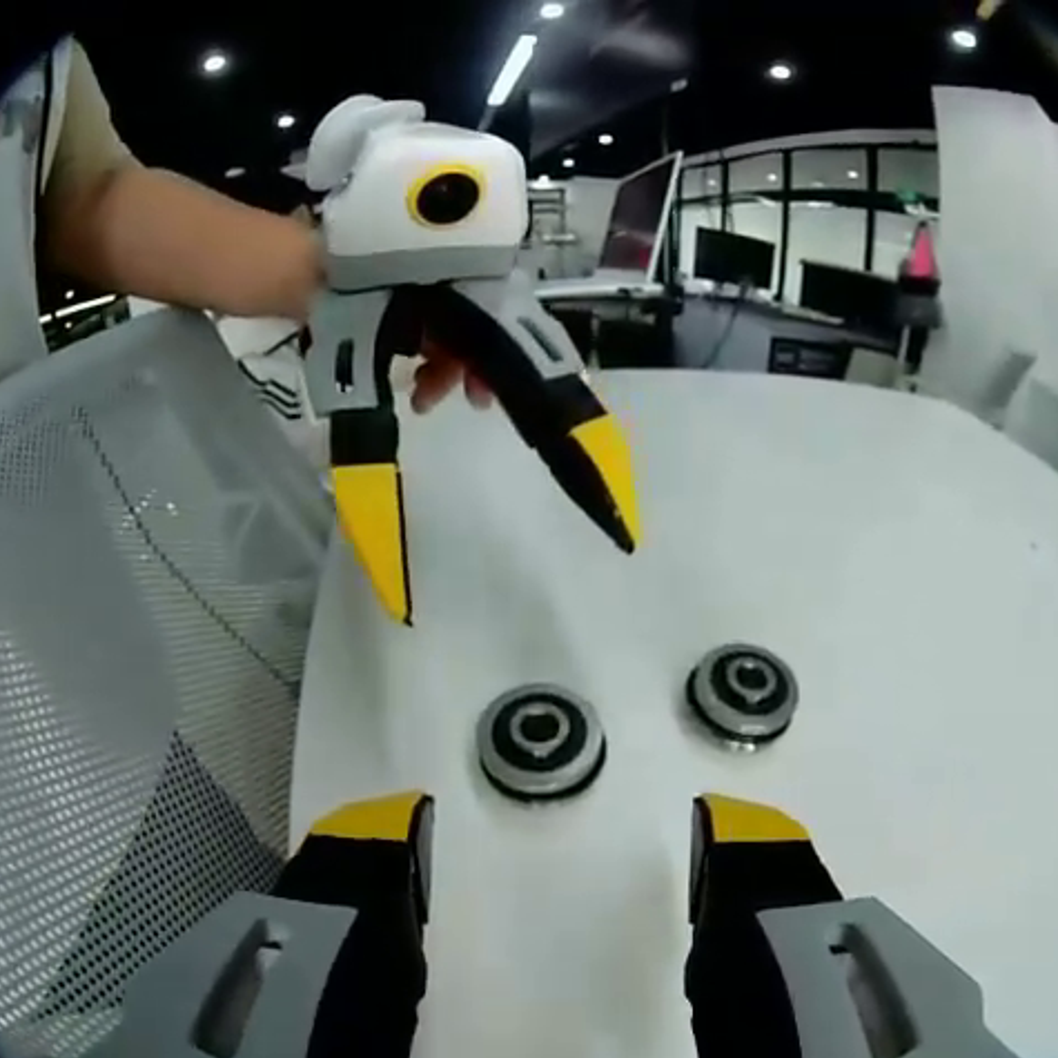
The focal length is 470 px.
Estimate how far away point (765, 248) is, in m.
2.016
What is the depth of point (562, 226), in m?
3.809
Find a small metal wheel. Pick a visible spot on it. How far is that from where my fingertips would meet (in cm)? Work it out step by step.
Where the fingertips would meet: at (569, 780), depth: about 12.5 cm
Small metal wheel: at (537, 736), depth: about 14.6 cm
Ahead = object depth - fingertip depth = 14.6 - 12.5 = 2.1 cm
Right of the fingertips: about -1.0 cm
Down from the fingertips: about -0.6 cm
Straight-line distance = sqrt(ahead^2 + right^2 + down^2) = sqrt(2.1^2 + (-1.0)^2 + (-0.6)^2) = 2.4 cm
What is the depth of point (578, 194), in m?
3.632
